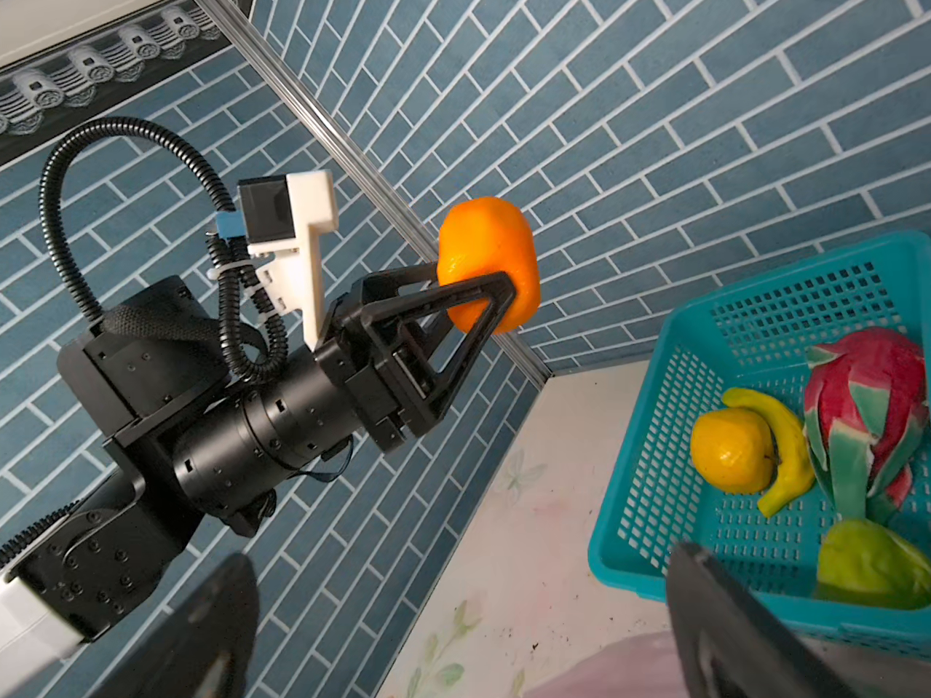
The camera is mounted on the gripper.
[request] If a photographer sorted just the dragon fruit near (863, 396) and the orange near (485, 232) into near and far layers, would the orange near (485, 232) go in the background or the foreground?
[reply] The foreground.
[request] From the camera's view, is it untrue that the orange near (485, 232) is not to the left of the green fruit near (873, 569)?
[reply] Yes.
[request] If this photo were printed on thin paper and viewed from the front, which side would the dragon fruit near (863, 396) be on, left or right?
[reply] Right.
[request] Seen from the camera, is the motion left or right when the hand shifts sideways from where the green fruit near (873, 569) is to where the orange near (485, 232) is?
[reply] Left.
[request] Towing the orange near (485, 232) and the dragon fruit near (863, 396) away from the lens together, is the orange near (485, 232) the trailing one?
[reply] Yes.
